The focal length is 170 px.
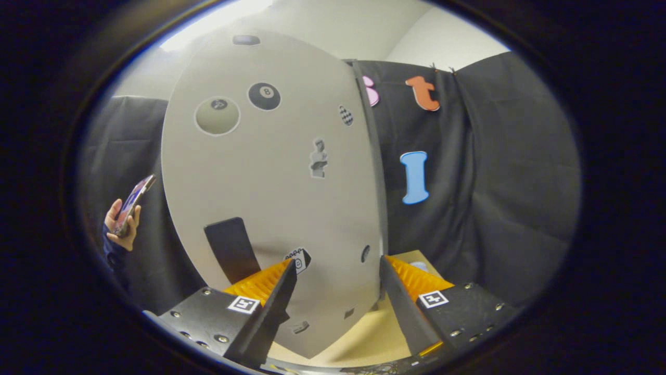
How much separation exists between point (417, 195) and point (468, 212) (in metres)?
0.448

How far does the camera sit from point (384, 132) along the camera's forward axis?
867 millimetres

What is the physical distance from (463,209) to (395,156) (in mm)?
648

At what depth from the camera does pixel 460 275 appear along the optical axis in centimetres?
100.9

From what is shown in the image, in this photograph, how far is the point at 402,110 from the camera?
2.712 ft

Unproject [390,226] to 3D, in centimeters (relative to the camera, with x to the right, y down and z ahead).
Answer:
(34.2, 23.6, 104.8)

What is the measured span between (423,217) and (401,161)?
0.447m

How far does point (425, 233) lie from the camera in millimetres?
1036

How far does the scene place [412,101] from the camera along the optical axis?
0.808 meters

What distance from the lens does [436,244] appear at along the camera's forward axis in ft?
3.449

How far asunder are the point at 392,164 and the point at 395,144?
0.132m

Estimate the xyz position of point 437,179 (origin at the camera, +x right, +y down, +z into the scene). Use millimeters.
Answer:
(617, -106, 926)

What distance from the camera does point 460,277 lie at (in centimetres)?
101.0

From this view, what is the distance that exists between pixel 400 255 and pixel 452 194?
57.4 centimetres

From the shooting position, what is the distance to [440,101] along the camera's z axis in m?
0.790

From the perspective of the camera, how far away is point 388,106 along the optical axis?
0.822 metres

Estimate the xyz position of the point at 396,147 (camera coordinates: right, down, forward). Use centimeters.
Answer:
(33.4, -30.2, 89.1)

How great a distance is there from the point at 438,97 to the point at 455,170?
1.857 feet
